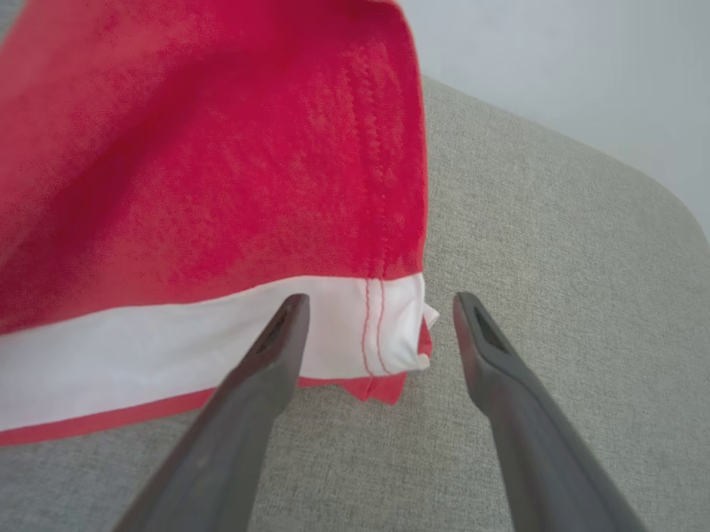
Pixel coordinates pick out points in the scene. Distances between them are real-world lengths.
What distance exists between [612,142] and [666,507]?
0.366 meters

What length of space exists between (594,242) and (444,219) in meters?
0.107

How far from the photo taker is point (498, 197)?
20.3 cm

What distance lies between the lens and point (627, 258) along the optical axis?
0.699 ft

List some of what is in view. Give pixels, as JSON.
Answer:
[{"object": "leg hem", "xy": [393, 325]}]

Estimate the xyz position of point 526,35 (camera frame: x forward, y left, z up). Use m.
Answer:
(0.316, -0.158, 0.214)

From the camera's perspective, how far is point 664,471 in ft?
0.505

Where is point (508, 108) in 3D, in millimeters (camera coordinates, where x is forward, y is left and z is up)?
(377, -166, 172)

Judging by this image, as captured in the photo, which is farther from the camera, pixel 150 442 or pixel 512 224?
pixel 512 224

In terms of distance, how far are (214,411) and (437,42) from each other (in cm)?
38.5

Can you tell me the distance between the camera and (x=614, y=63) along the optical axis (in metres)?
0.311

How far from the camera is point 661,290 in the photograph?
8.30 inches

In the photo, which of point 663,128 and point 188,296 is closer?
point 188,296

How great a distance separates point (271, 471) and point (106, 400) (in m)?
0.055

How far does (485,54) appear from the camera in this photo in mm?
340

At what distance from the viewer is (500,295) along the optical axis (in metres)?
0.171

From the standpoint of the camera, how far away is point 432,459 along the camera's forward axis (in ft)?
0.434

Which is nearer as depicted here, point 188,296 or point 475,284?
point 188,296
